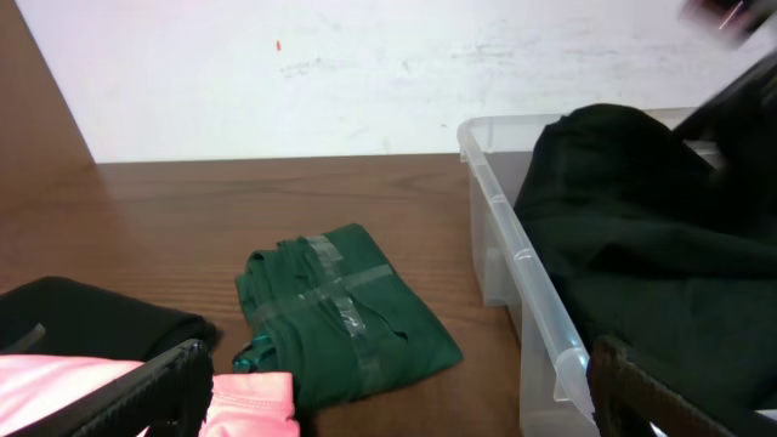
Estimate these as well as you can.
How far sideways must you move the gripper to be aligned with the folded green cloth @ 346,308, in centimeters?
3.1 cm to the left.
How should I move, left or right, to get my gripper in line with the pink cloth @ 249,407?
Left.
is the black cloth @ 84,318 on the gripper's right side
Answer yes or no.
No.
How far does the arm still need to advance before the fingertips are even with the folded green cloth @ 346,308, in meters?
0.151 m.
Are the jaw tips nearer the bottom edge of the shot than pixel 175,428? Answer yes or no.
No.
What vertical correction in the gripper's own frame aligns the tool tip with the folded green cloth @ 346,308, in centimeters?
10.7 cm down.
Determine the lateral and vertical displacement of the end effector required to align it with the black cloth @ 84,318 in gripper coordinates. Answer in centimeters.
22.3 cm to the left / 11.8 cm down.
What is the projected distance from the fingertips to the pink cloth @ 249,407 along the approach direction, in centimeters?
7.0 cm.
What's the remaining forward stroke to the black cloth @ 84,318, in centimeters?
15.1 cm.
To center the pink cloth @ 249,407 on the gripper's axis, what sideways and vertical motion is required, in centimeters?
7.4 cm to the left / 10.7 cm down.
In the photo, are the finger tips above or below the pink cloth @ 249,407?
Above.
